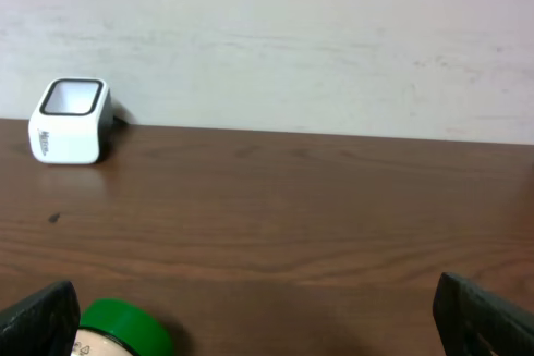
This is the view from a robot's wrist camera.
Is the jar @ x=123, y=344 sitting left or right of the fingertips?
left
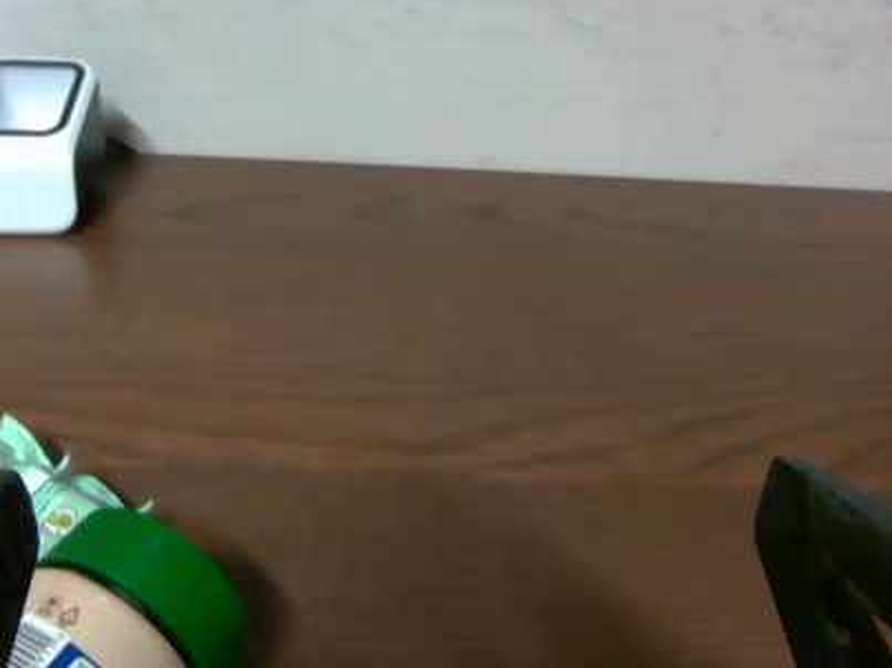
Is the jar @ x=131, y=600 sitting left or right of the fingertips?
left
